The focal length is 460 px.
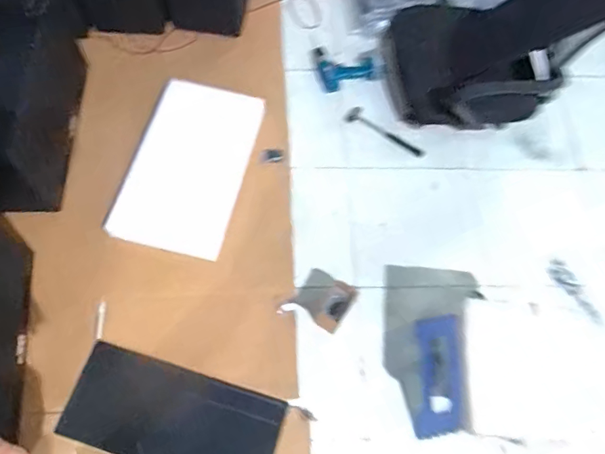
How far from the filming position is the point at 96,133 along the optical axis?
60.61 inches

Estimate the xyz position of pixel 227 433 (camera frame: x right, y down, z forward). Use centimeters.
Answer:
(-18.7, 51.5, 113.6)

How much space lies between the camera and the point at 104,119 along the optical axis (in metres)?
1.540

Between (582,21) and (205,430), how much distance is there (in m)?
1.422

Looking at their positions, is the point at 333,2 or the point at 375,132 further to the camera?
the point at 333,2

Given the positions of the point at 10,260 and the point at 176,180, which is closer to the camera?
the point at 10,260

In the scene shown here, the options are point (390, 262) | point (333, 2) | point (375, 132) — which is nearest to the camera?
point (390, 262)

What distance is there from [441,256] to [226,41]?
0.985 metres

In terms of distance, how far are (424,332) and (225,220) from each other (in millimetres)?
640

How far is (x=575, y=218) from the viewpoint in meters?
1.457

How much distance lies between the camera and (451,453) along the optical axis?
1117 millimetres

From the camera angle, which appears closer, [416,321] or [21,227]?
[416,321]

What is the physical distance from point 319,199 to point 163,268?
0.496 meters

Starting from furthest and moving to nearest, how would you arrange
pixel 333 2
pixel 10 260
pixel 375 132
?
pixel 333 2
pixel 375 132
pixel 10 260

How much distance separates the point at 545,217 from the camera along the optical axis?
140.5cm

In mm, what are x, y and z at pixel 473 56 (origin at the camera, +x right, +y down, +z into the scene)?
(520, -520, 1390)

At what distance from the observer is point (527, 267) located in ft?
4.351

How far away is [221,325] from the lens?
4.041ft

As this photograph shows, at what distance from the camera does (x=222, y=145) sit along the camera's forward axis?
4.627 ft

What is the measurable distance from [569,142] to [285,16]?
1.111m

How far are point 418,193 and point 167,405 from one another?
925 mm

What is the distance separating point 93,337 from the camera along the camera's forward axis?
1.200 m

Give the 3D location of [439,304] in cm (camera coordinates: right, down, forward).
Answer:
(36.9, 20.9, 122.8)
